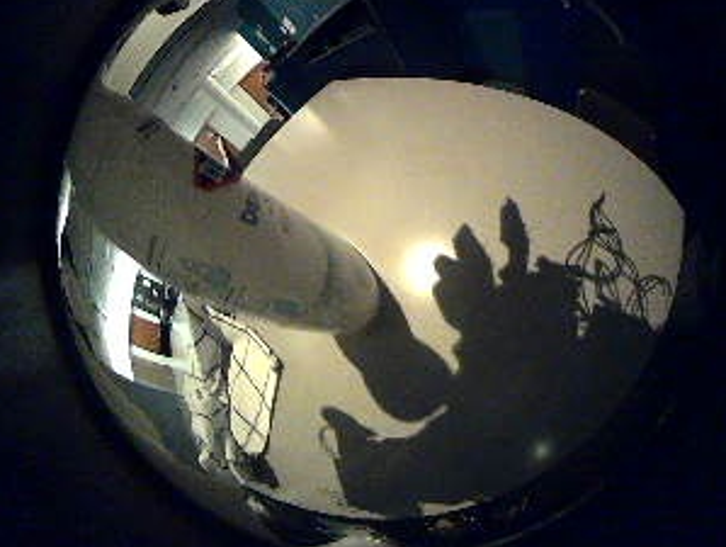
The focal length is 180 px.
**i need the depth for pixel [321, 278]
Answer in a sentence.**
Pixel [321, 278] is at a depth of 0.08 m.

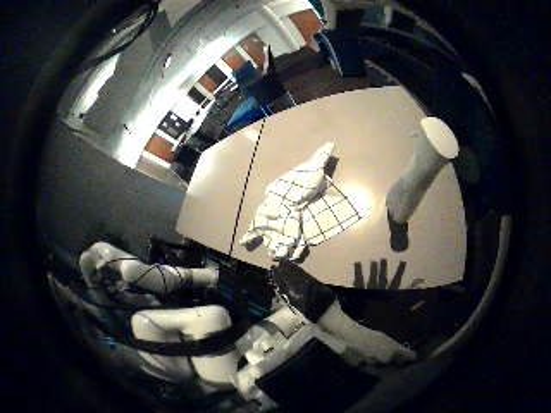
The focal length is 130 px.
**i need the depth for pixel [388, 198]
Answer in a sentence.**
Pixel [388, 198] is at a depth of 0.26 m.

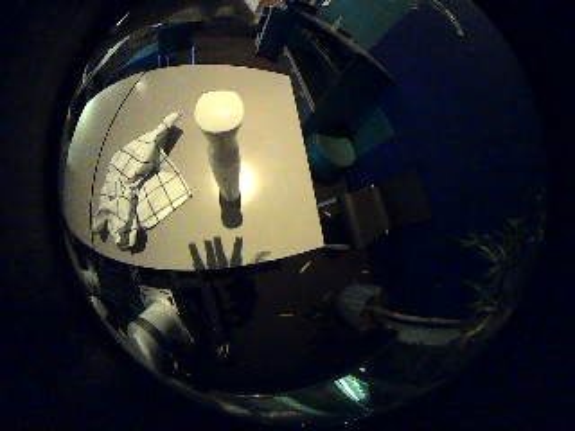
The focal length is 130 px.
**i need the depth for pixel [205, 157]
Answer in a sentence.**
Pixel [205, 157] is at a depth of 0.33 m.

